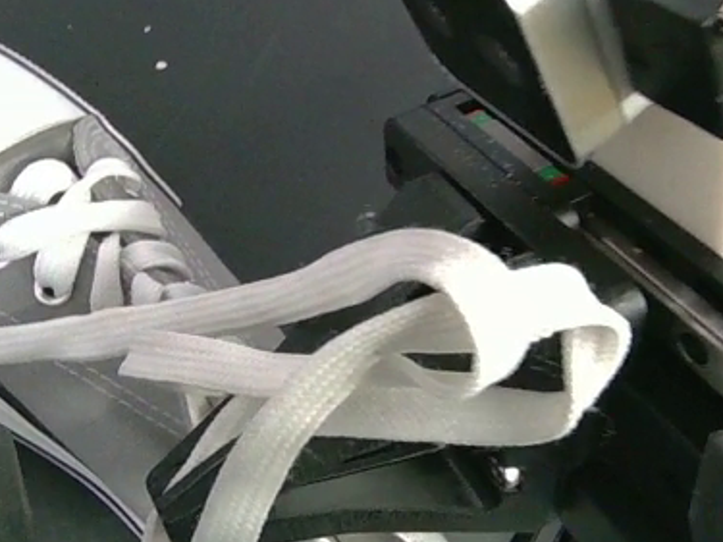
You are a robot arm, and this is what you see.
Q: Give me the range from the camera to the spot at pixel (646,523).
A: 0.141 m.
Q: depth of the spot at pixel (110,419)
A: 0.188 m.
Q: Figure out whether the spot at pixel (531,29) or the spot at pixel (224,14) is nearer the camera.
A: The spot at pixel (531,29).
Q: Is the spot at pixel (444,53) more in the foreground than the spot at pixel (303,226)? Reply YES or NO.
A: YES.
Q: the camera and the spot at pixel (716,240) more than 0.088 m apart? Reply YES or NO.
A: YES.
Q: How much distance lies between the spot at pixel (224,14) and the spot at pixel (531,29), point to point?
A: 0.264 m.
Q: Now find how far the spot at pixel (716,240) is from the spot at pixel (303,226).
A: 0.194 m.
